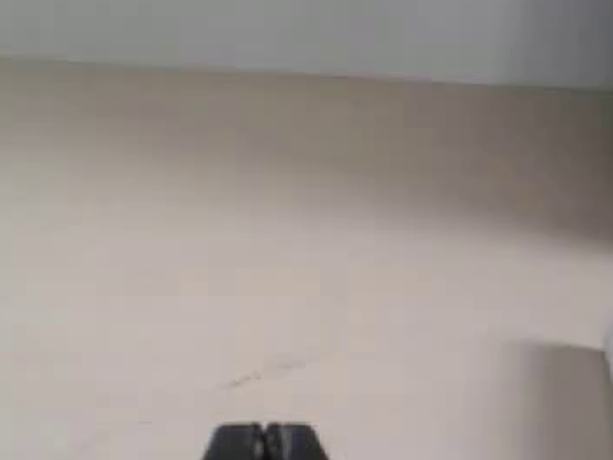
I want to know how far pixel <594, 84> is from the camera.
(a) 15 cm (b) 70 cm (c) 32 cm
b
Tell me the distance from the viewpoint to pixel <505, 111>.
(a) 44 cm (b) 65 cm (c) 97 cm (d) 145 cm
b
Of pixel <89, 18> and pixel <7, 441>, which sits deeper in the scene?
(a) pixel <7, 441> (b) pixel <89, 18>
b
